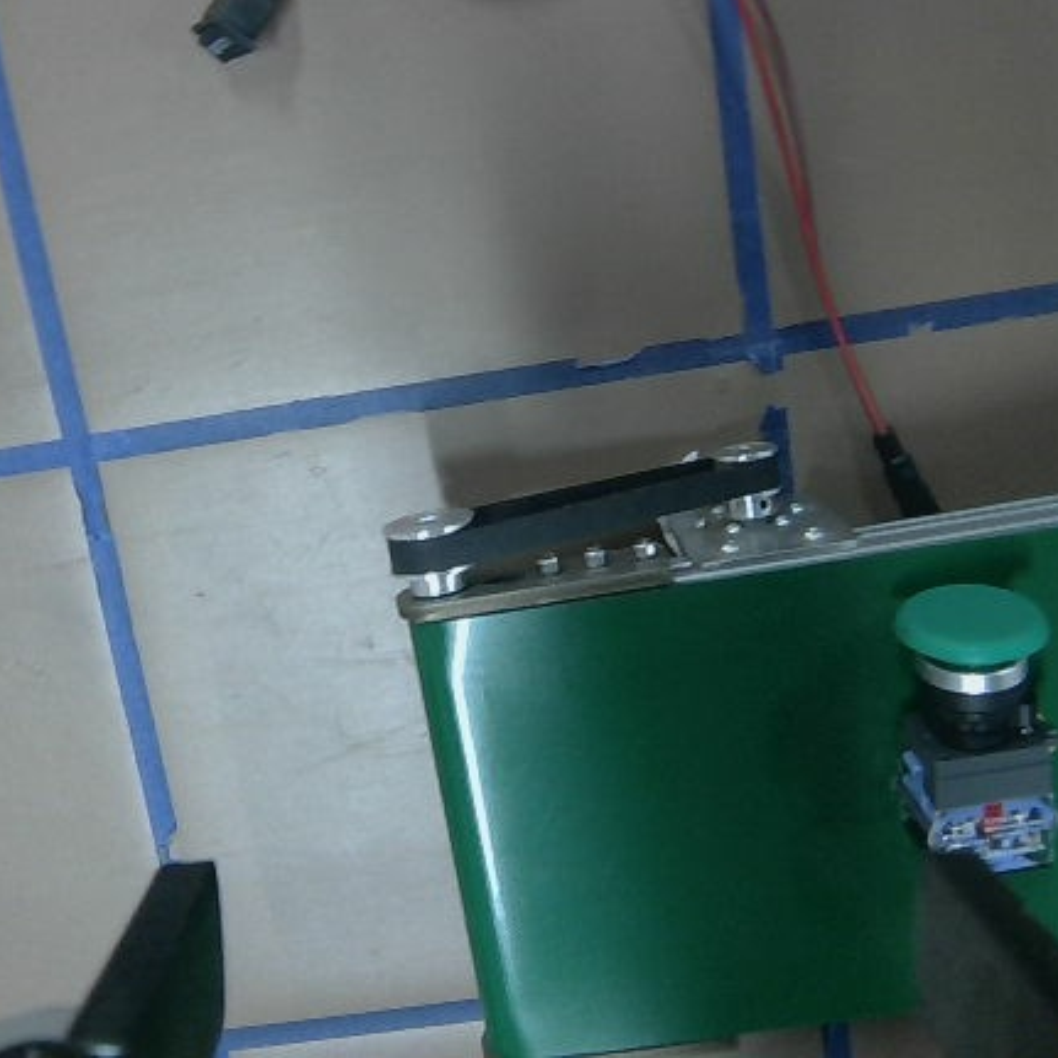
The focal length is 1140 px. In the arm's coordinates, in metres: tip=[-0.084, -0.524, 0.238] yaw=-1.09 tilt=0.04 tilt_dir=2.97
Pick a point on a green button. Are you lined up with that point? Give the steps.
Green button: pixel (968, 627)
Where the gripper would land: (533, 583)
Gap right in the image ≈ 0.117 m
Gap up in the image ≈ -0.008 m
Image right, in the arm's axes = (cos(yaw), sin(yaw)) = (cos(-1.09), sin(-1.09)) = (0.462, -0.887)
Image up, in the arm's axes = (-sin(yaw), cos(yaw)) = (0.887, 0.462)
Move = gap right × image right + gap up × image up = 0.117 × (0.462, -0.887) + (-0.008) × (0.887, 0.462) = (0.047, -0.107) m
New position = tip + move = (-0.084, -0.524) + (0.047, -0.107) = (-0.037, -0.631) m
Distance to move = √(0.047² + (-0.107)²) = 0.117 m
Lined up (within 0.02 m)? 0.117 ≥ 0.02, so no
